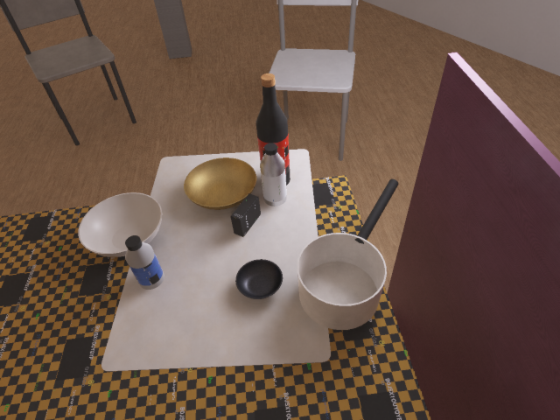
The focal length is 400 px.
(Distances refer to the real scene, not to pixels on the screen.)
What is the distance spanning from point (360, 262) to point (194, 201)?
0.420m

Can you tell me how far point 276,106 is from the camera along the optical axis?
918 millimetres

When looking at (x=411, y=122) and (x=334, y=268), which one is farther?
(x=411, y=122)

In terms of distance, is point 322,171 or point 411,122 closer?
point 322,171

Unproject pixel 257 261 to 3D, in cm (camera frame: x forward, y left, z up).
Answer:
(87.7, 4.9, -11.2)

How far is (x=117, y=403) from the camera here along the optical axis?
0.711m

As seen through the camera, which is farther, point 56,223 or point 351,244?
point 56,223

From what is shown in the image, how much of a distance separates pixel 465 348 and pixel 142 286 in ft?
2.536

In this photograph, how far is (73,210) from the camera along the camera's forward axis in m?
1.057

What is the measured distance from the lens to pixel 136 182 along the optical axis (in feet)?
7.442

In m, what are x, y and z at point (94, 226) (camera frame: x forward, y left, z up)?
(0.969, 0.446, -0.039)

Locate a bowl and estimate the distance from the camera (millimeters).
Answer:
(259, 279), 869 millimeters

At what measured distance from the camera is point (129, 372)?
2.458 feet

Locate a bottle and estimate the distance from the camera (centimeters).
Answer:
(273, 177), 95.3 centimeters

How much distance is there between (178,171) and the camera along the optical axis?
1.143 m

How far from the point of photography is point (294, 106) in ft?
8.925

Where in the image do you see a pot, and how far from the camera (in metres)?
(344, 274), 0.866 metres

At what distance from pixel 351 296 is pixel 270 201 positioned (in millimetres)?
321

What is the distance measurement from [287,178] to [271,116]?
7.66 inches

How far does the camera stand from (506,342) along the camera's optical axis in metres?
0.794
